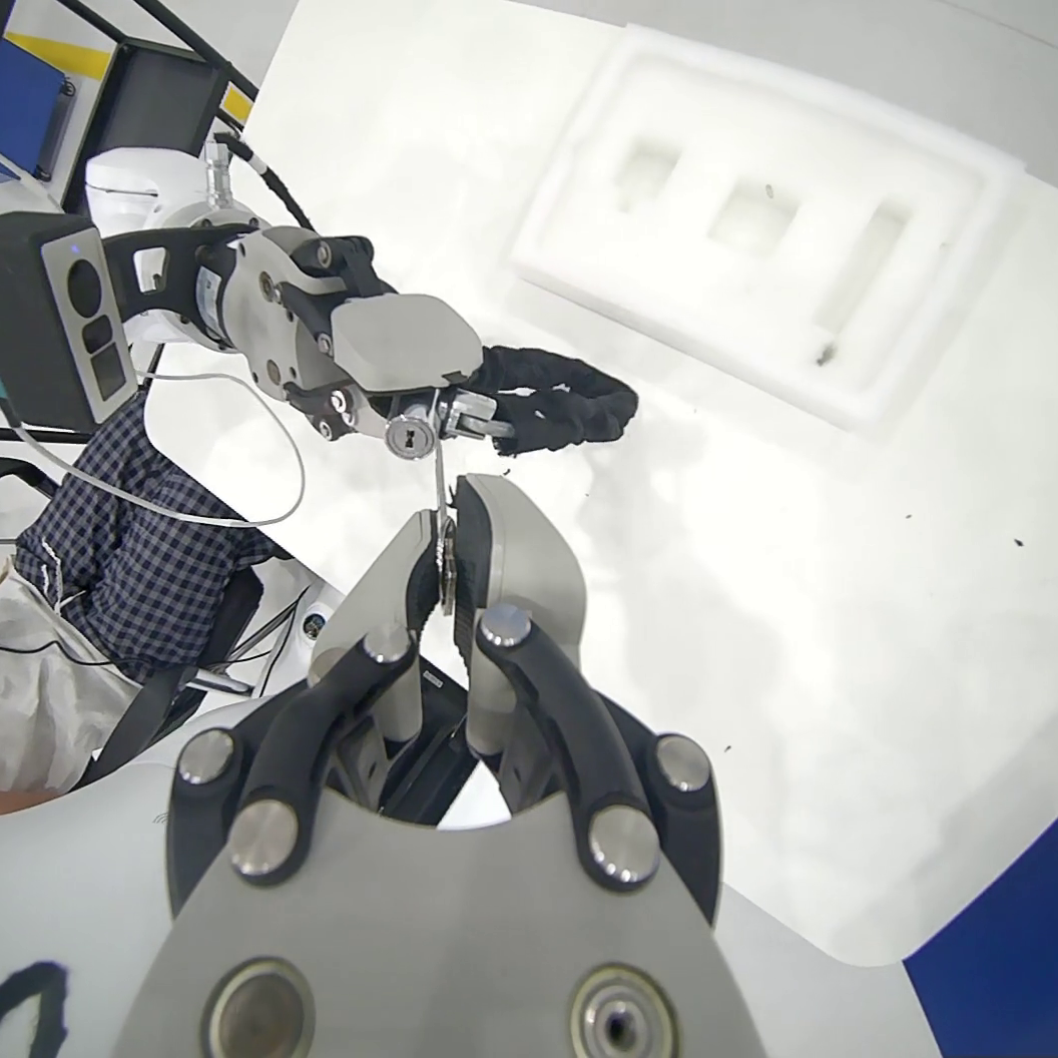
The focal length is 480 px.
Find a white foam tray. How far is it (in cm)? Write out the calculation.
Position in the image: (781, 225)
Edge pixels: (569, 126), (954, 304)
Apparent size = sqrt((954 - 569)^2 + (304 - 126)^2) = 424 px
Real size ≈ 32.4 cm
Depth = focal length * real size / apparent size = 480 * 32.4 / 424 = 36.7 cm
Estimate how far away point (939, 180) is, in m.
0.300
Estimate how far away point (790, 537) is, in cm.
38.0
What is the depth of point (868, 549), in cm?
36.0
